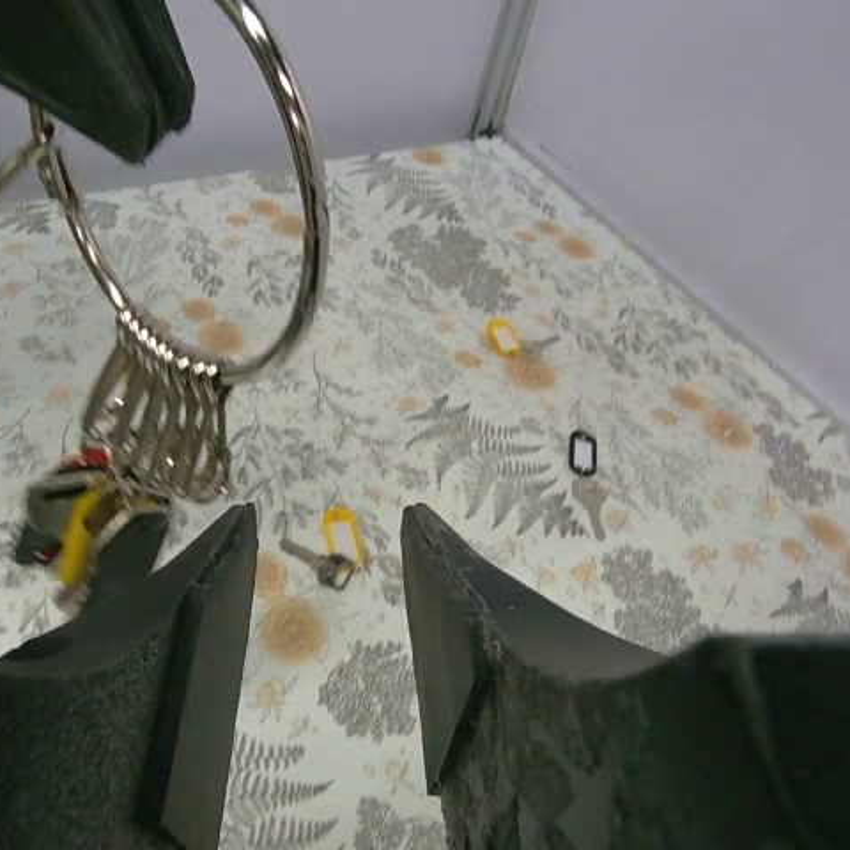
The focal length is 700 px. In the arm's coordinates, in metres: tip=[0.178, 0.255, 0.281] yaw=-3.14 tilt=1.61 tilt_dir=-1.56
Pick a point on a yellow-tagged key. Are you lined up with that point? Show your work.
Yellow-tagged key: at (340, 523)
Spot straight below the gripper: (272, 829)
Error right in the picture ≈ 0.033 m
Error up in the picture ≈ 0.187 m
Picture right, in the arm's axes = (cos(yaw), sin(yaw)) = (cos(-3.14), sin(-3.14)) = (-1.000, -0.002)
Picture up, in the arm's axes = (-sin(yaw), cos(yaw)) = (0.002, -1.000)
Move = error right × picture right + error up × picture up = 0.033 × (-1.000, -0.002) + 0.187 × (0.002, -1.000) = (-0.033, -0.187) m
Goal = tip + move = (0.178, 0.255) + (-0.033, -0.187) = (0.145, 0.068) m
Length of the move = √((-0.033)² + (-0.187)²) = 0.190 m
Lined up (within 0.02 m)? 0.190 ≥ 0.02, so no
